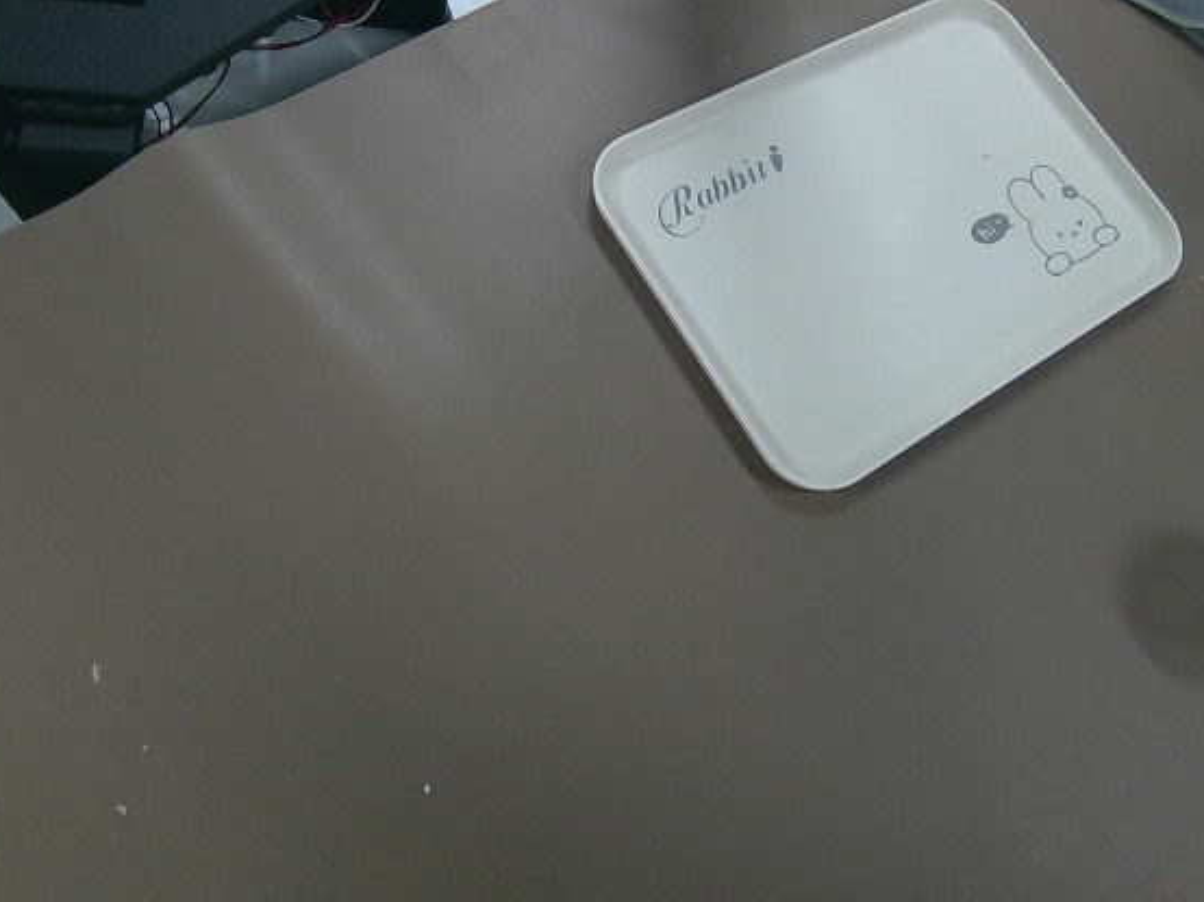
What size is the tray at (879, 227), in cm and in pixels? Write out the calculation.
True span ≈ 22.2 cm
Edge pixels: (788, 64), (997, 387)
Span in the image = √((997 - 788)² + (387 - 64)²) = 385 px
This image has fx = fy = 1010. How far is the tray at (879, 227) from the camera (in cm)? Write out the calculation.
Distance from the camera = focal length · true span / span in the image = 1010 · 22.2 / 385 = 58.2 cm
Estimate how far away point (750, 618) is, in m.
0.48
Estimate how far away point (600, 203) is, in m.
0.53
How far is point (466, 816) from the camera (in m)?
0.42
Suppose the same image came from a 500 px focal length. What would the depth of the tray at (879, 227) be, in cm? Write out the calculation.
Distance from the camera = focal length · true span / span in the image = 500 · 22.2 / 385 = 28.8 cm
